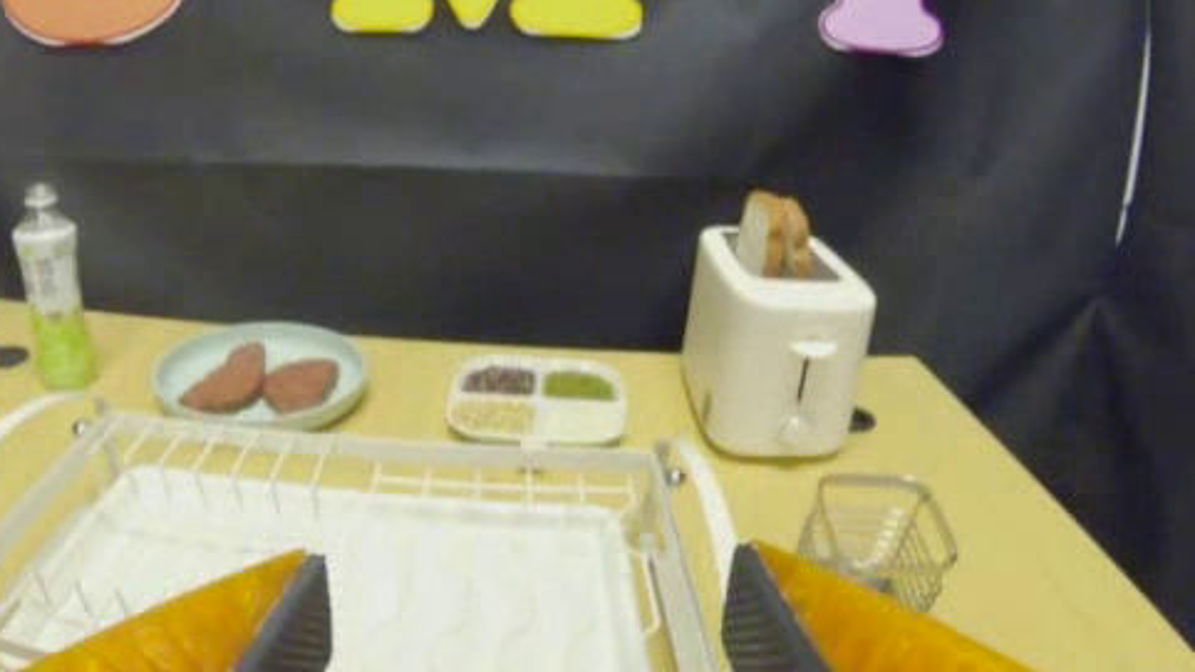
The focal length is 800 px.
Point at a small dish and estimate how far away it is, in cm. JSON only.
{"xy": [261, 375], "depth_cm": 69.5}
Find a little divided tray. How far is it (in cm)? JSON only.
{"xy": [539, 400], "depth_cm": 70.1}
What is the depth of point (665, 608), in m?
0.434
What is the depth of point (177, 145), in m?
0.841
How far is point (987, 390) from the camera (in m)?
0.976
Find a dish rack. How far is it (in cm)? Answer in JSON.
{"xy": [457, 593], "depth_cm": 44.3}
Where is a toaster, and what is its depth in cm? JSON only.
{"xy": [774, 343], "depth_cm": 60.5}
